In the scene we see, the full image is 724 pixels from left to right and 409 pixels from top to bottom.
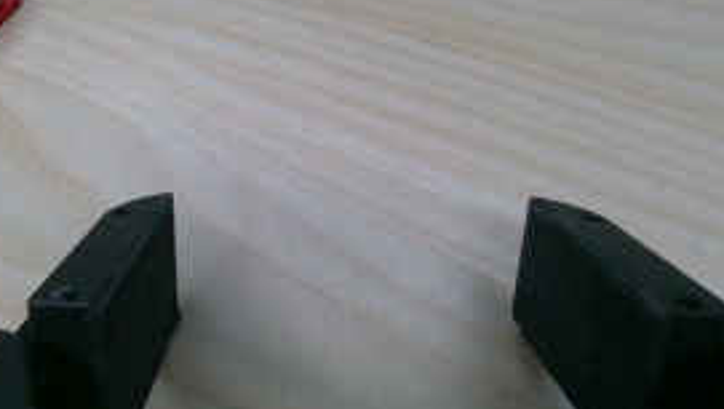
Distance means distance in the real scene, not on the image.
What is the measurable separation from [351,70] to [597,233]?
0.075 meters

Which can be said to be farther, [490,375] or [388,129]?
[388,129]

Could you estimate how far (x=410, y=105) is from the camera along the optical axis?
0.439 feet

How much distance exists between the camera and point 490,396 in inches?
4.06

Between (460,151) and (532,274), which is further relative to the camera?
(460,151)

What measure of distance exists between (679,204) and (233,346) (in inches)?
3.73

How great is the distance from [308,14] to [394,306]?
78 millimetres

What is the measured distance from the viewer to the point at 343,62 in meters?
0.138

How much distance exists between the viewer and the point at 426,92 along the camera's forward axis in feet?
0.448

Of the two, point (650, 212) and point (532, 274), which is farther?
point (650, 212)

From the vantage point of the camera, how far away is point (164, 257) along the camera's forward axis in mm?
83

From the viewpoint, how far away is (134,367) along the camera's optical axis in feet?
0.233

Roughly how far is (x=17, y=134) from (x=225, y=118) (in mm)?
46

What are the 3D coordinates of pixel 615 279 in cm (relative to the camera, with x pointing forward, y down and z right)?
(7.1, 0.9, 2.9)

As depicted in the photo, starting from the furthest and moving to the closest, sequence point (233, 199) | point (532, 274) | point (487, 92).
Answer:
point (487, 92), point (233, 199), point (532, 274)

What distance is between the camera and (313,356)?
4.04 inches

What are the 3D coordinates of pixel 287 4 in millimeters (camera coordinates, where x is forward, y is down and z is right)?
(147, -51, -19)

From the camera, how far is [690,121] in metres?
0.140

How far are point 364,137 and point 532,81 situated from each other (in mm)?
44

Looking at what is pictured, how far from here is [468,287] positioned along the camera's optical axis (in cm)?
11.3

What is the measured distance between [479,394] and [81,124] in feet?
0.321

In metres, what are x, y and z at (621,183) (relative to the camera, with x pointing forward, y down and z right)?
(0.129, -0.005, 0.054)

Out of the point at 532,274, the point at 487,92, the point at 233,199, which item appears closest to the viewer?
the point at 532,274
